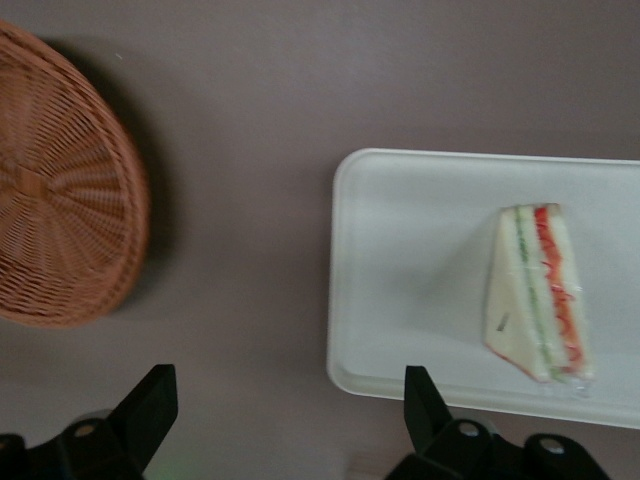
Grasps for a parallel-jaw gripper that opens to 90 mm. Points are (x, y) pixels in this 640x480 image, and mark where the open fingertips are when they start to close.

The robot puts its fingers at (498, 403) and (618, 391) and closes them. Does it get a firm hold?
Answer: No

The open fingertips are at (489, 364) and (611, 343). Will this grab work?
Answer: Yes

